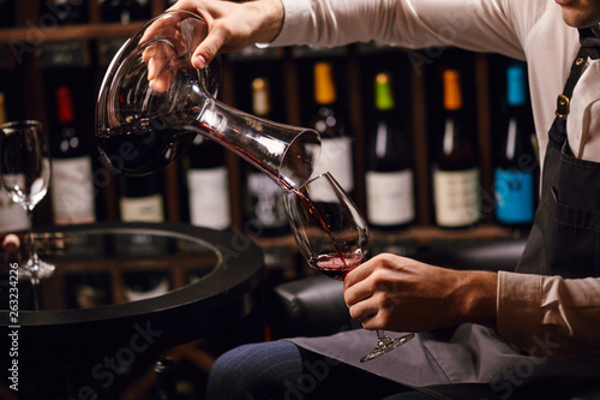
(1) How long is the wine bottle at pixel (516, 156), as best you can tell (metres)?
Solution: 0.31 meters.
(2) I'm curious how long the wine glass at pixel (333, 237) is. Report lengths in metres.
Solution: 0.22 meters.
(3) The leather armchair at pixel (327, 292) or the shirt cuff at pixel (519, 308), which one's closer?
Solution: The shirt cuff.
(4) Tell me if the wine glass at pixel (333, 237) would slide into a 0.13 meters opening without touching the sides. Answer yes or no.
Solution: Yes.
